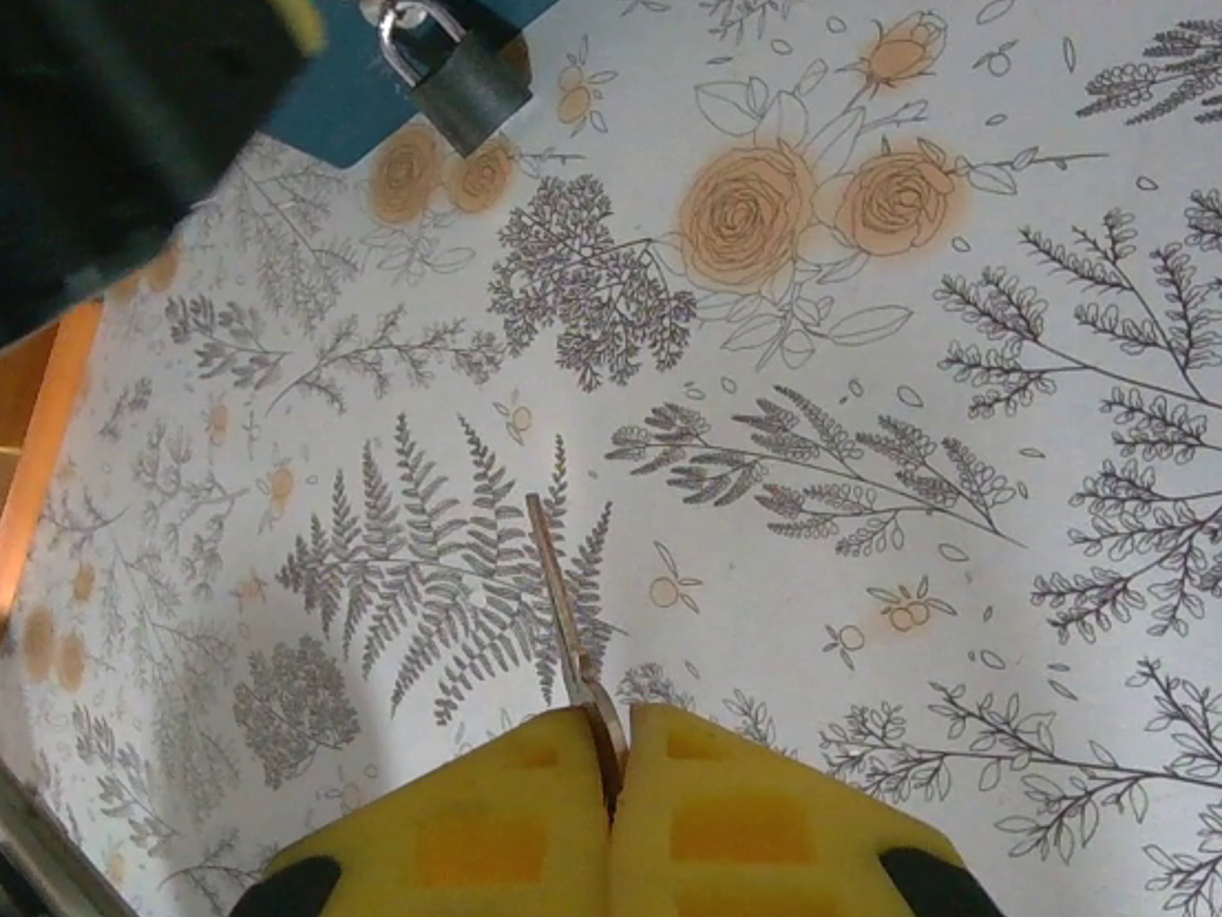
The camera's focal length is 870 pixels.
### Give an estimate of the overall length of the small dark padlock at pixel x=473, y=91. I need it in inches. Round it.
About 2 inches

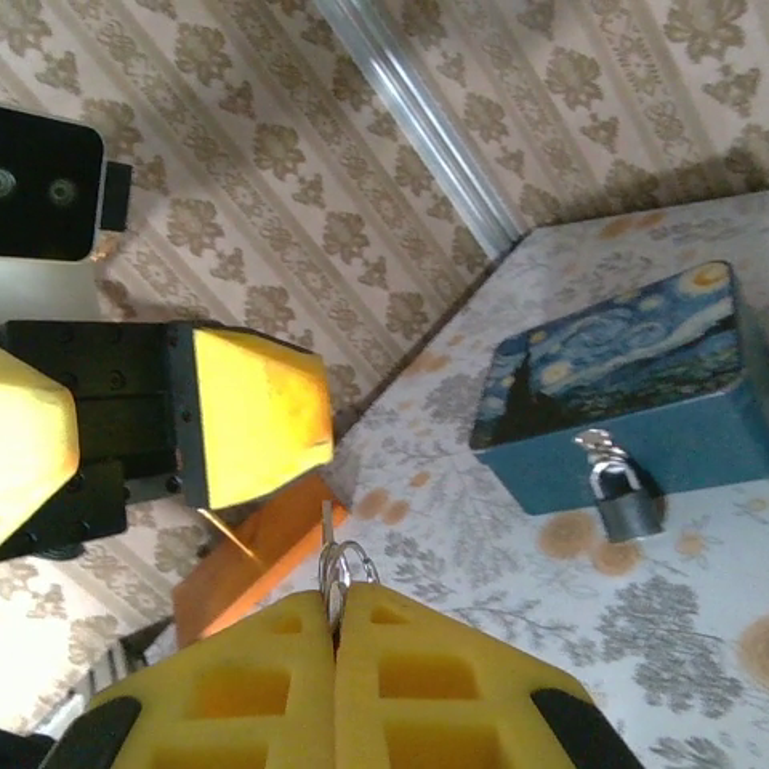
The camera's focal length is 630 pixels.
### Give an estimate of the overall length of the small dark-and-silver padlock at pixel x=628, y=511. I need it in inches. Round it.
About 3 inches

